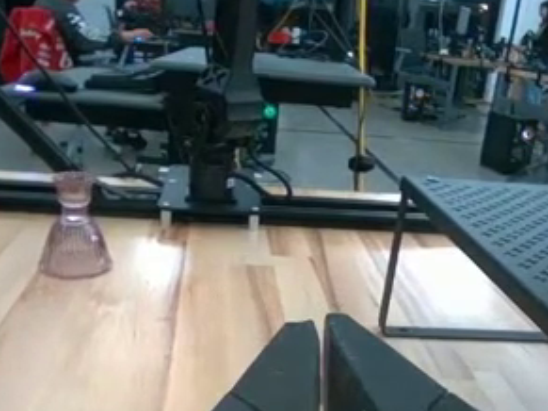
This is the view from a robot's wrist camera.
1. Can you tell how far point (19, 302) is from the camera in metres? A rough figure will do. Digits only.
0.5
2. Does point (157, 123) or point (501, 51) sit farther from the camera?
point (501, 51)
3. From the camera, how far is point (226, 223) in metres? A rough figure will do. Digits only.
0.8
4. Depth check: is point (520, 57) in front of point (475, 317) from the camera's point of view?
No.
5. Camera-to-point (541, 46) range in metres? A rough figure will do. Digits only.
4.3
